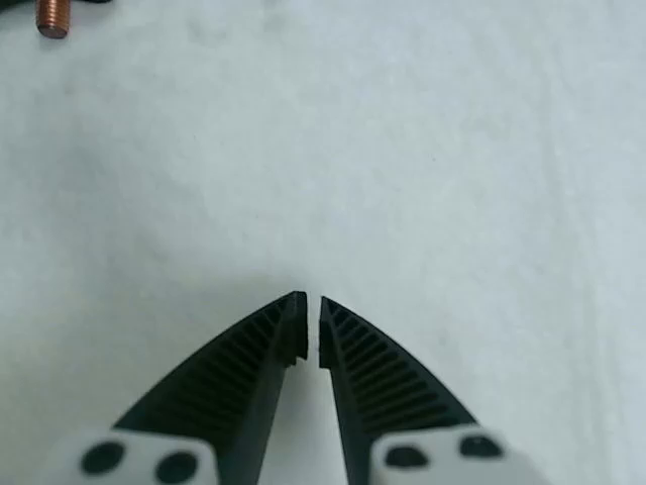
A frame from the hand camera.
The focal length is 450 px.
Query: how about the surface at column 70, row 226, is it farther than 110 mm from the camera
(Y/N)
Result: Y
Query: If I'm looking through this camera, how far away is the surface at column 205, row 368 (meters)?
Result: about 0.098 m
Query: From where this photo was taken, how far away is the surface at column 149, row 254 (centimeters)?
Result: about 14.1 cm
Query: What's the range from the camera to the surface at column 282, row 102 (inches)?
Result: about 5.7 in
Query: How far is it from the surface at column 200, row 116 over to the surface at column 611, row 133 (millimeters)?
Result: about 128 mm
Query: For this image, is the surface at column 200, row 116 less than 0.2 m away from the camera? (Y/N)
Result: Y
